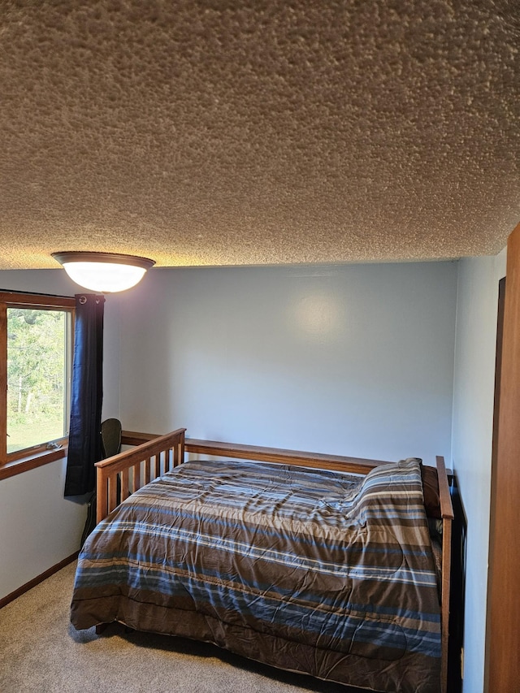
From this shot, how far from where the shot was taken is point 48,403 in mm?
3277

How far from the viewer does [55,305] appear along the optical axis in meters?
3.19

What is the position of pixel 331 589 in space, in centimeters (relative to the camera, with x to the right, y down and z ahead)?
(34, 115, 204)

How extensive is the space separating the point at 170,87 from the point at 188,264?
1157 mm

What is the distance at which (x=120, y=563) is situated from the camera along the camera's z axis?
2.39 metres

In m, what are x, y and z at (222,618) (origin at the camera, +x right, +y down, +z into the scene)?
(-0.19, 1.39, 2.20)

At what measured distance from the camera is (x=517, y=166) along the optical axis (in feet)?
1.52

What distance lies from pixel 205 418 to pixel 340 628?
2084mm

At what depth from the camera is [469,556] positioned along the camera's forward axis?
1838 millimetres

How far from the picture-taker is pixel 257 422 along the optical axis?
11.9ft

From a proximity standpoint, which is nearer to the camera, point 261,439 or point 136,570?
point 136,570

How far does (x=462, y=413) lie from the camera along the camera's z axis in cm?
243

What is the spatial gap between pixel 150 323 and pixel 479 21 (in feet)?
12.5

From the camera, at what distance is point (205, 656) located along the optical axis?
2.35 meters

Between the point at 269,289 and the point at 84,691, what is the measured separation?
109 inches

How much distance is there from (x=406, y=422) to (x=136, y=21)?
3.27 m

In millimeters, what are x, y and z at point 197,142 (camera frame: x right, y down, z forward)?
(-61, -199, 420)

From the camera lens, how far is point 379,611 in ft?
6.45

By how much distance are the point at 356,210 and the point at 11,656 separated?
2937mm

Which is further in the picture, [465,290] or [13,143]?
[465,290]

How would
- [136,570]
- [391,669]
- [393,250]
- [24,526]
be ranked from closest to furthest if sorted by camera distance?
1. [393,250]
2. [391,669]
3. [136,570]
4. [24,526]

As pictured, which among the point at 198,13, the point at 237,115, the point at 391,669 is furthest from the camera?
the point at 391,669
